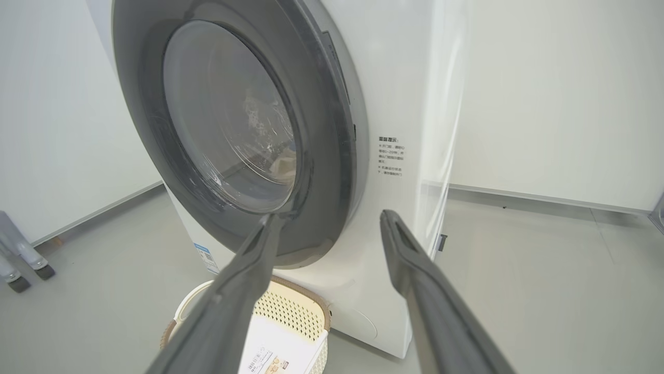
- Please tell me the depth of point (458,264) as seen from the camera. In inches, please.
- Somewhere near 28.6 inches.
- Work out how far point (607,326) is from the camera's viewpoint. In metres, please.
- Its depth is about 0.538 metres.
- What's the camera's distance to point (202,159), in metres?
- Its depth is about 0.495 metres.
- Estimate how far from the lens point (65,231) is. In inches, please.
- It's about 40.4 inches away.
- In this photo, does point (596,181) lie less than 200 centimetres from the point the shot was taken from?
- Yes.
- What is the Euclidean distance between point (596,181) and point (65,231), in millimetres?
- Straight line: 1932 millimetres.
